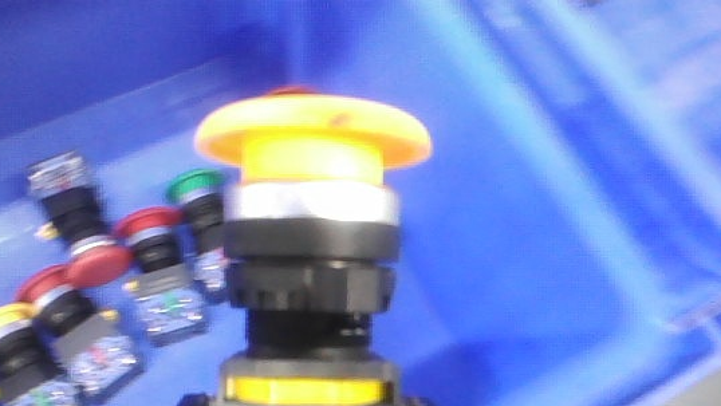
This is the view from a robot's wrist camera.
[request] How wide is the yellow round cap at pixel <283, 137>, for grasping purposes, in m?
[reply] 0.011m
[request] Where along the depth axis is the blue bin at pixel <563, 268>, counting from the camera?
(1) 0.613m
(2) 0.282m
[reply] 2
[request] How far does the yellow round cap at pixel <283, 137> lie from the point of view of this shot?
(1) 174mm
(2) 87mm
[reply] 2
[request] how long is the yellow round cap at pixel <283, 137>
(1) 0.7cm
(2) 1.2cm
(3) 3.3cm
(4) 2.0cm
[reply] 3
